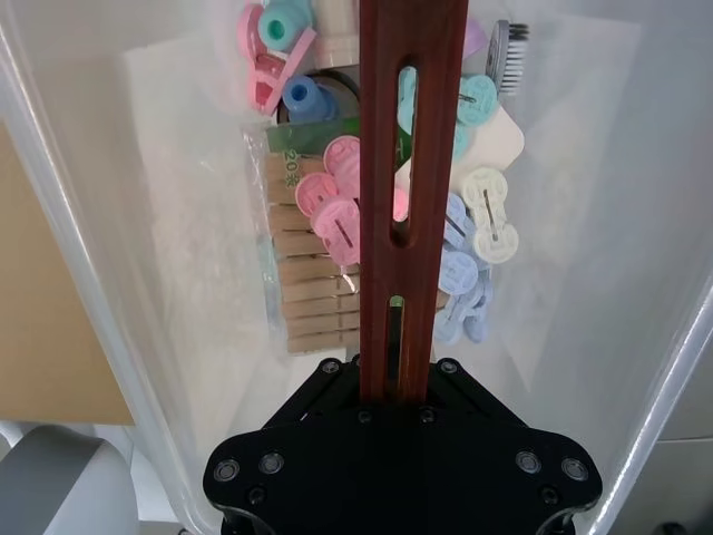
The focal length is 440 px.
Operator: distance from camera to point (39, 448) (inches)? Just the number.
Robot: 19.3
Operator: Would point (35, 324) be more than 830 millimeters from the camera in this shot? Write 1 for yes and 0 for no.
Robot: 0
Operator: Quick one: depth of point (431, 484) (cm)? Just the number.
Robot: 10.3
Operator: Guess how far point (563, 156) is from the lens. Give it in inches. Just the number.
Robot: 11.0
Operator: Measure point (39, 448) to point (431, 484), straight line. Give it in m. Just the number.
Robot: 0.559
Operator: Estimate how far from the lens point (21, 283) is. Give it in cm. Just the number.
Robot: 37.4
